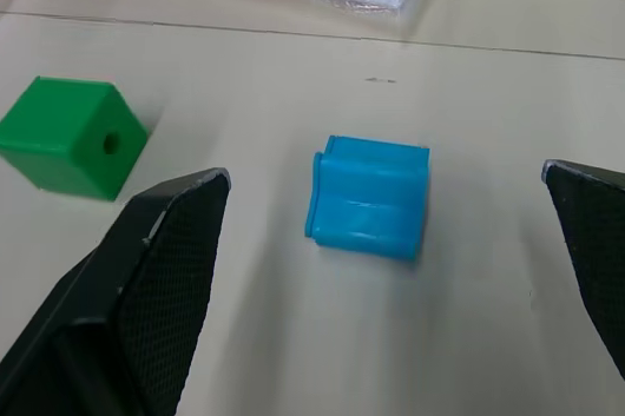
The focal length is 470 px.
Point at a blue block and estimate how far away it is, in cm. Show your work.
Location: (369, 198)
Opposite edges: (312, 189), (426, 205)
Size in the image = √((426 − 312)² + (205 − 189)²) = 115 px
Actual size ≈ 3.2 cm
Depth = focal length × actual size ÷ size in the image = 470 × 3.2 ÷ 115 = 13.1 cm
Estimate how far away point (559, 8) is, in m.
0.205
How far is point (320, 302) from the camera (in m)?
0.129
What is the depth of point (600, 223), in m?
0.081
